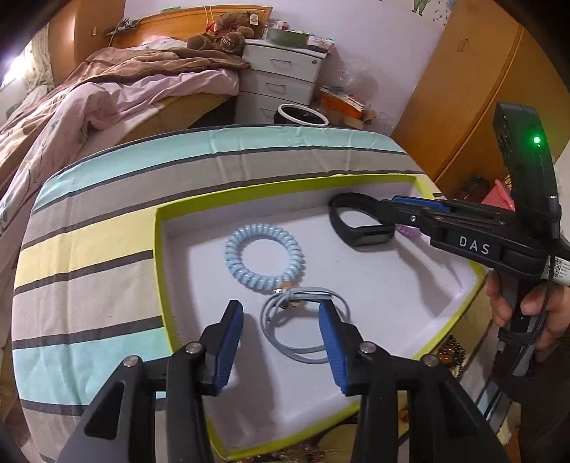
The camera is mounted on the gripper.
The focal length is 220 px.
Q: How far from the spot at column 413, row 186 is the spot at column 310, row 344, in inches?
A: Around 9.0 in
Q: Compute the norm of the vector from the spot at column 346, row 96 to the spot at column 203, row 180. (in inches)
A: Around 54.3 in
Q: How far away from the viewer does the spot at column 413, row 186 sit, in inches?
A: Around 9.2 in
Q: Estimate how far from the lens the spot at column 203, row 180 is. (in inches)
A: Around 7.5 in
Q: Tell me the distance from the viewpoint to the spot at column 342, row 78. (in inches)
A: Around 40.6 in
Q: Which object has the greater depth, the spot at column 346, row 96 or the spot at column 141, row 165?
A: The spot at column 346, row 96
